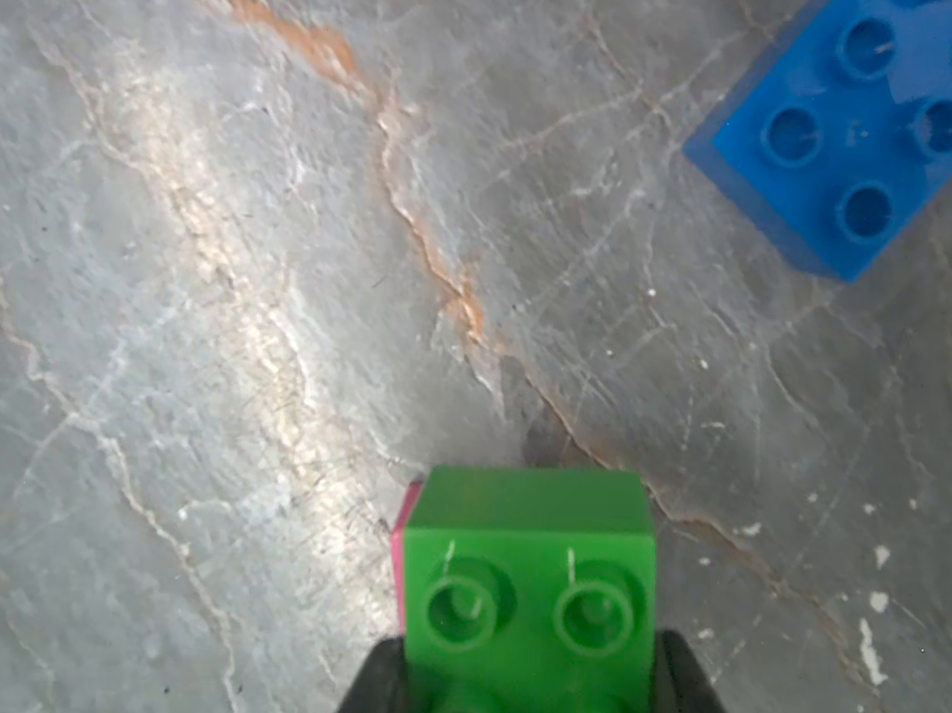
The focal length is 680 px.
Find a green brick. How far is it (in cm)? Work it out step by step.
Position in the image: (527, 549)
Opposite edges: (411, 678), (650, 678)
Span in the image = 650 − 411 = 239 px
Physical span ≈ 2.9 cm
Depth = focal length × physical span ÷ span in the image = 680 × 2.9 ÷ 239 = 8.3 cm
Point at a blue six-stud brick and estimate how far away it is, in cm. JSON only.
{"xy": [908, 59], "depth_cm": 10.4}
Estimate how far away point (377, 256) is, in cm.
12.4
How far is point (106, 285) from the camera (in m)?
0.124
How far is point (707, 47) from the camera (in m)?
0.121
